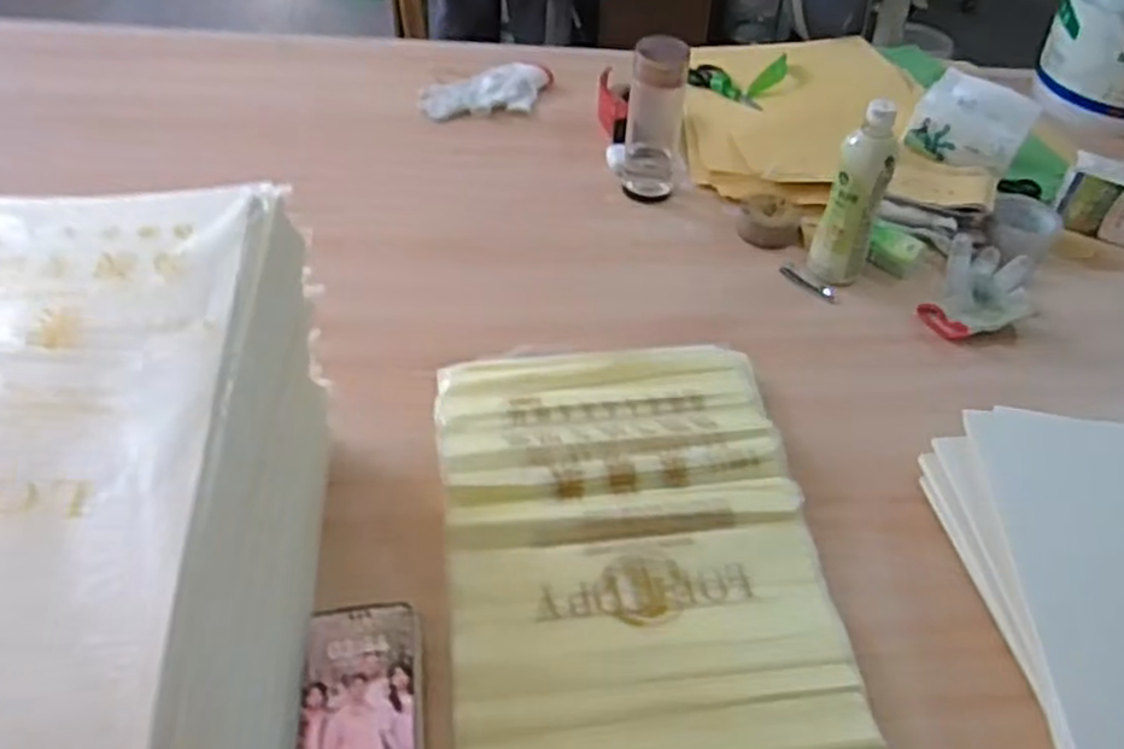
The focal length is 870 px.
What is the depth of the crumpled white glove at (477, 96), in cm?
125.7
